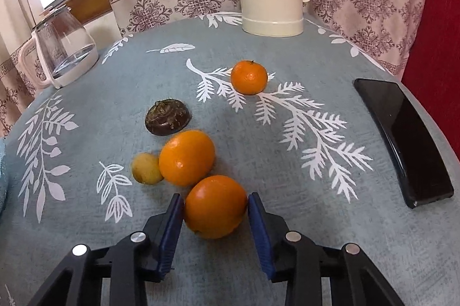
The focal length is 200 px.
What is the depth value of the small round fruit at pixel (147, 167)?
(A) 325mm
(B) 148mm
(B) 148mm
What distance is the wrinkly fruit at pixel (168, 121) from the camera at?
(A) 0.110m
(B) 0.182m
(B) 0.182m
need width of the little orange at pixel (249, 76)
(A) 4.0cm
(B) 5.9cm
(A) 4.0cm
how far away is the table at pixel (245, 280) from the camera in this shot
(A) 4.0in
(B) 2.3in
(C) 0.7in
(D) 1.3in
(A) 4.0in
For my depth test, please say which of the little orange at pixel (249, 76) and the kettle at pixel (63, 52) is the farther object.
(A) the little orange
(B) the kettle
(B) the kettle
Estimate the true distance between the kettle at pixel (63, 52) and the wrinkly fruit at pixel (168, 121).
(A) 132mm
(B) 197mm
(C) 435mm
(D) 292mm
(C) 435mm
